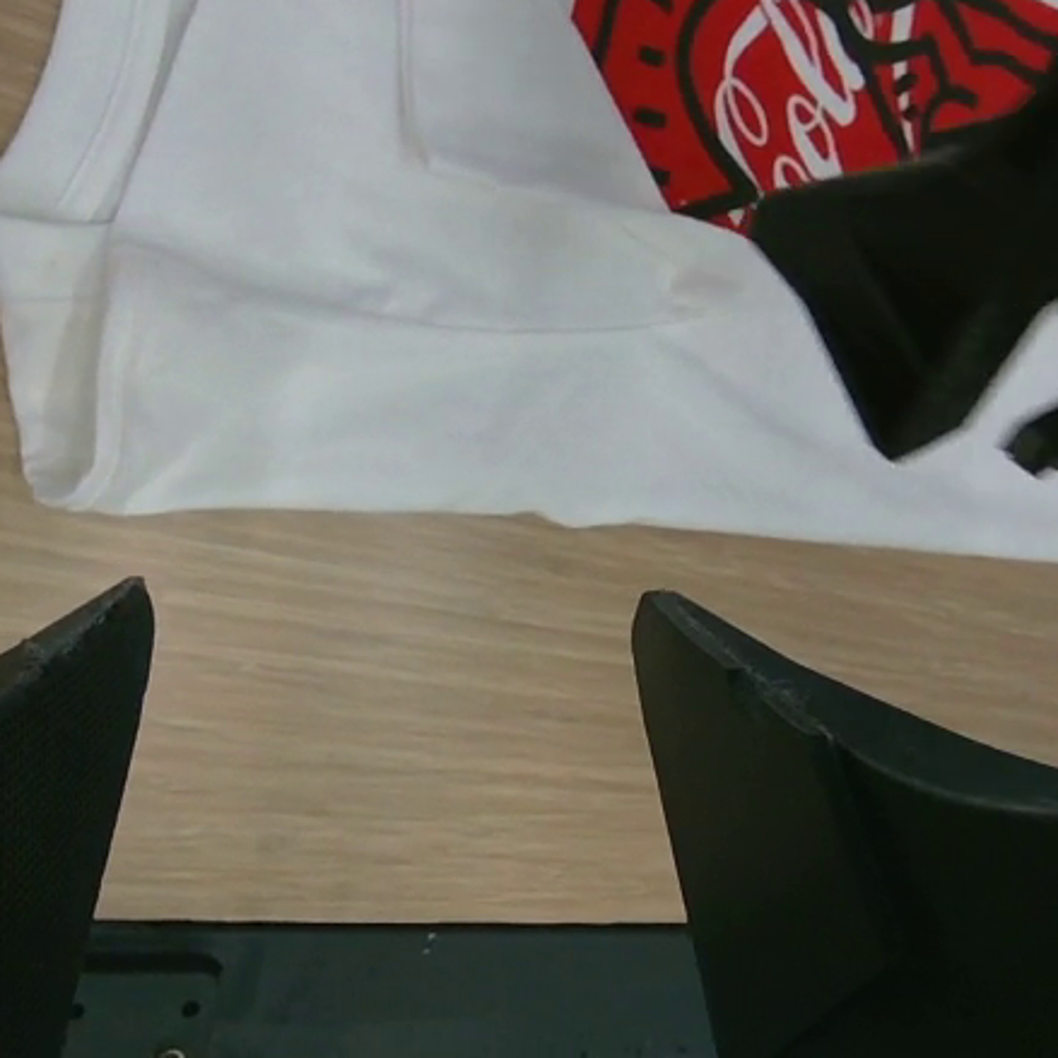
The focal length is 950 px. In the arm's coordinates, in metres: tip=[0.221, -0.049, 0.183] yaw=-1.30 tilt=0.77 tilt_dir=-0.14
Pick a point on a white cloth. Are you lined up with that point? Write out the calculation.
White cloth: at (292, 287)
Where the gripper would land, going straight down: (211, 448)
Offset right in the picture ~ 0.029 m
Offset up in the picture ~ 0.052 m
Picture right, in the arm's axes = (cos(yaw), sin(yaw)) = (cos(-1.30), sin(-1.30)) = (0.267, -0.964)
Picture up, in the arm's axes = (-sin(yaw), cos(yaw)) = (0.964, 0.267)
Move = offset right * picture right + offset up * picture up = 0.029 * (0.267, -0.964) + 0.052 * (0.964, 0.267) = (0.058, -0.014) m
New position = tip + move = (0.221, -0.049) + (0.058, -0.014) = (0.279, -0.063) m
Length of the move = sqrt(0.058**2 + (-0.014)**2) = 0.060 m
Lined up (within 0.02 m)? 0.060 >= 0.02, so no
